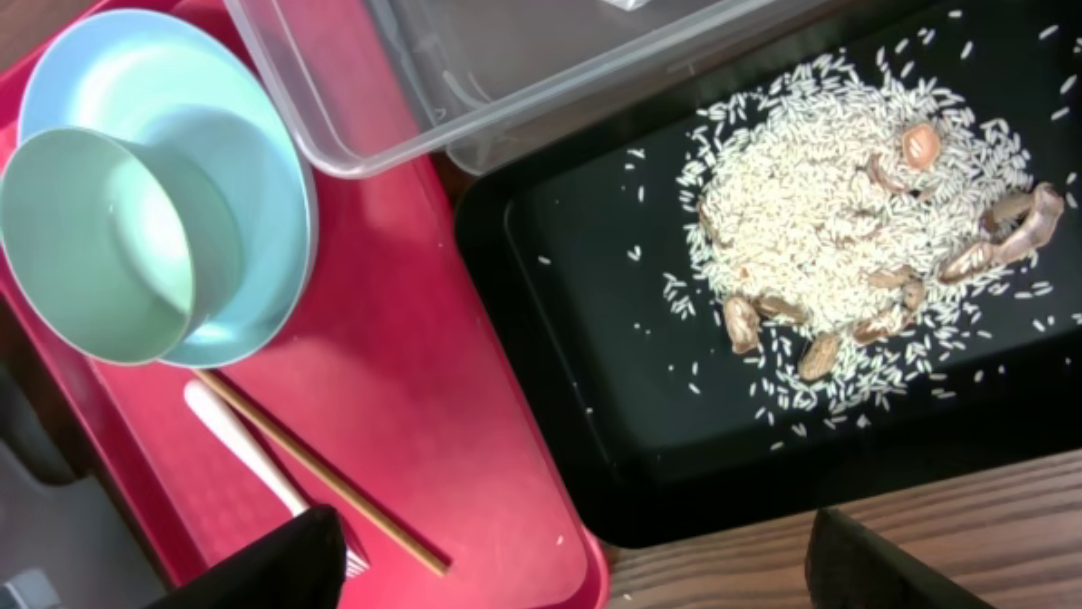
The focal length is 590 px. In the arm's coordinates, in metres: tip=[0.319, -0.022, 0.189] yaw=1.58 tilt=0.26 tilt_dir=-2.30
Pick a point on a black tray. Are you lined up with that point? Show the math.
Black tray: at (675, 473)
Where the gripper would land: (657, 293)
Offset right in the image: about 0.012 m
Offset up in the image: about -0.095 m
Image right, in the arm's axes = (cos(yaw), sin(yaw)) = (cos(1.58), sin(1.58)) = (-0.009, 1.000)
Image up, in the arm's axes = (-sin(yaw), cos(yaw)) = (-1.000, -0.009)
Move = offset right * image right + offset up * image up = 0.012 * (-0.009, 1.000) + (-0.095) * (-1.000, -0.009) = (0.095, 0.013) m
New position = tip + move = (0.319, -0.022) + (0.095, 0.013) = (0.414, -0.009) m
Length of the move = sqrt(0.095^2 + 0.013^2) = 0.096 m
Lined up (within 0.02 m)? 0.096 >= 0.02, so no
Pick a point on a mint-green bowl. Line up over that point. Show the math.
Mint-green bowl: at (118, 229)
Where the gripper would land: (657, 293)
Offset right in the image: about -0.310 m
Offset up in the image: about 0.024 m
Image right, in the arm's axes = (cos(yaw), sin(yaw)) = (cos(1.58), sin(1.58)) = (-0.009, 1.000)
Image up, in the arm's axes = (-sin(yaw), cos(yaw)) = (-1.000, -0.009)
Move = offset right * image right + offset up * image up = -0.310 * (-0.009, 1.000) + 0.024 * (-1.000, -0.009) = (-0.021, -0.310) m
New position = tip + move = (0.319, -0.022) + (-0.021, -0.310) = (0.298, -0.332) m
Length of the move = sqrt((-0.021)^2 + (-0.310)^2) = 0.311 m
Already lined up (within 0.02 m)? 0.311 >= 0.02, so no
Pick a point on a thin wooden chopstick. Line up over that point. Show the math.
Thin wooden chopstick: at (214, 383)
Where the gripper would land: (657, 293)
Offset right in the image: about -0.261 m
Offset up in the image: about -0.067 m
Image right, in the arm's axes = (cos(yaw), sin(yaw)) = (cos(1.58), sin(1.58)) = (-0.009, 1.000)
Image up, in the arm's axes = (-sin(yaw), cos(yaw)) = (-1.000, -0.009)
Move = offset right * image right + offset up * image up = -0.261 * (-0.009, 1.000) + (-0.067) * (-1.000, -0.009) = (0.069, -0.260) m
New position = tip + move = (0.319, -0.022) + (0.069, -0.260) = (0.388, -0.282) m
Length of the move = sqrt(0.069^2 + (-0.260)^2) = 0.269 m
Already lined up (within 0.02 m)? 0.269 >= 0.02, so no
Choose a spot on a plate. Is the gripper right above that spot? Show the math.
Plate: at (138, 78)
Where the gripper would land: (657, 293)
Offset right in the image: about -0.272 m
Offset up in the image: about 0.104 m
Image right, in the arm's axes = (cos(yaw), sin(yaw)) = (cos(1.58), sin(1.58)) = (-0.009, 1.000)
Image up, in the arm's axes = (-sin(yaw), cos(yaw)) = (-1.000, -0.009)
Move = offset right * image right + offset up * image up = -0.272 * (-0.009, 1.000) + 0.104 * (-1.000, -0.009) = (-0.102, -0.273) m
New position = tip + move = (0.319, -0.022) + (-0.102, -0.273) = (0.217, -0.295) m
Length of the move = sqrt((-0.102)^2 + (-0.273)^2) = 0.291 m
Lined up (within 0.02 m)? 0.291 >= 0.02, so no
